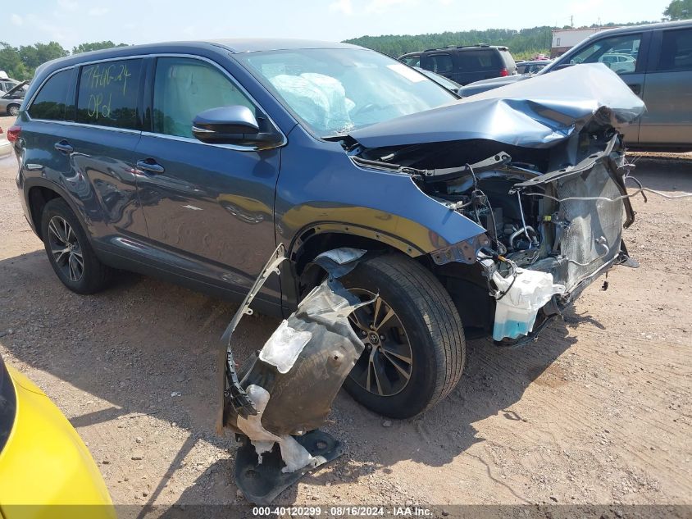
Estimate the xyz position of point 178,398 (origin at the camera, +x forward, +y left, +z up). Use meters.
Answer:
(3.37, 0.98, -0.82)

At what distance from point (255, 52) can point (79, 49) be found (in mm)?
41824

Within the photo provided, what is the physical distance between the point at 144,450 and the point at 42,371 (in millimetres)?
1282

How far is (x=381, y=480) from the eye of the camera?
2646 mm

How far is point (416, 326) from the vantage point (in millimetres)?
2705

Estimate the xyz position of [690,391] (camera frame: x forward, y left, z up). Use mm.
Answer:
(3089, -1851, -709)

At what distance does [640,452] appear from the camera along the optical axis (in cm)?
270

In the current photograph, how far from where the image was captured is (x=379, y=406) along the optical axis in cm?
301

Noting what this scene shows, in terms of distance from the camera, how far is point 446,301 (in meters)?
2.79

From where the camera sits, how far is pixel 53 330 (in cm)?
433

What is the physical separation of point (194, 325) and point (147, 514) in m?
1.79

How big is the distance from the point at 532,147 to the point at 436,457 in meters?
1.64

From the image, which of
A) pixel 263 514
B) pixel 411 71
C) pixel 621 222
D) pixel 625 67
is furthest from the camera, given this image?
pixel 625 67

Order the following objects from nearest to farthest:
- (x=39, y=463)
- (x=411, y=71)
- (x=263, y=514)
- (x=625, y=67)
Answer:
(x=39, y=463) → (x=263, y=514) → (x=411, y=71) → (x=625, y=67)

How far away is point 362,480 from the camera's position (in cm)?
266

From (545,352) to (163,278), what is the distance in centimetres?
257

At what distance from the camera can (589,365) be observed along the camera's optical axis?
3.39 meters

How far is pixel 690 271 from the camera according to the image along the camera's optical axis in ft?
14.8

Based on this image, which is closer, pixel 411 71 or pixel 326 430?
pixel 326 430

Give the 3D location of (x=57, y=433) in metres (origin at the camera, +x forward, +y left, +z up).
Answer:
(1.70, 0.85, -0.51)

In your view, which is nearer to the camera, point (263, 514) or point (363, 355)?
point (263, 514)

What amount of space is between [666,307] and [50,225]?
15.8 feet

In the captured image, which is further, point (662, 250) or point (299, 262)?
point (662, 250)
